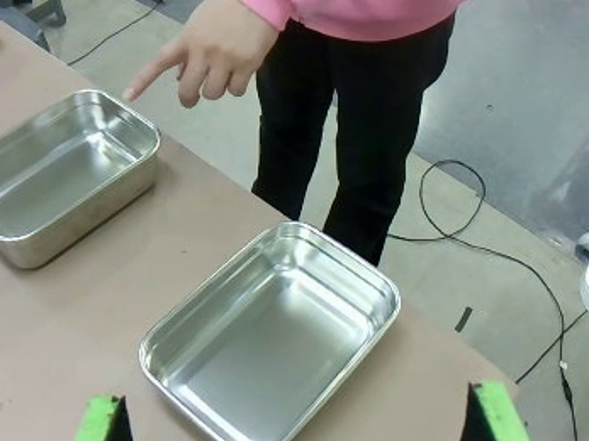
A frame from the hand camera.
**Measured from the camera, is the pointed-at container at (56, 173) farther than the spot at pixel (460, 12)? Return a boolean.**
False

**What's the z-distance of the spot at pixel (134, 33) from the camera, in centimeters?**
Roughly 232.3cm.

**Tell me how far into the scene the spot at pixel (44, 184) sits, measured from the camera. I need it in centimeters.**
Roughly 57.6cm.

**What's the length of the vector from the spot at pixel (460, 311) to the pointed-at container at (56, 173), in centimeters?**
Roughly 127.7cm.

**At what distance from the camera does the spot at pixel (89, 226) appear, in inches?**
Roughly 20.9in.

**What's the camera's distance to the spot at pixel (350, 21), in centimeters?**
Roughly 86.6cm.

